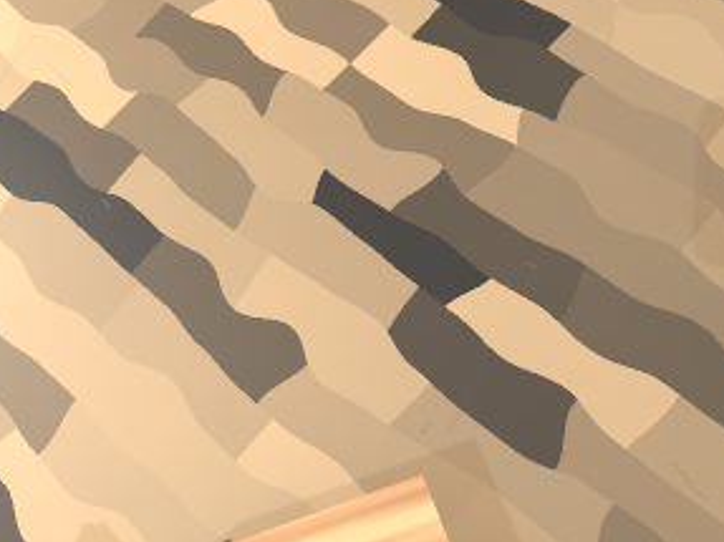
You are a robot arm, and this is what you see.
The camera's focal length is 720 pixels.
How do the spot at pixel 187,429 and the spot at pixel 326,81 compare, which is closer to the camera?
the spot at pixel 187,429
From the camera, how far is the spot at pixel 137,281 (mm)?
172 millimeters
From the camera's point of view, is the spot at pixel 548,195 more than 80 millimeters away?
yes
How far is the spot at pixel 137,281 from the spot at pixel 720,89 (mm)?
148 millimeters
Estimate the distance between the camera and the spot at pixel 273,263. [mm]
172 millimeters
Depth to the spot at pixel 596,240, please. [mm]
172 millimeters
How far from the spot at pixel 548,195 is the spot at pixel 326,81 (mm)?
63 millimeters
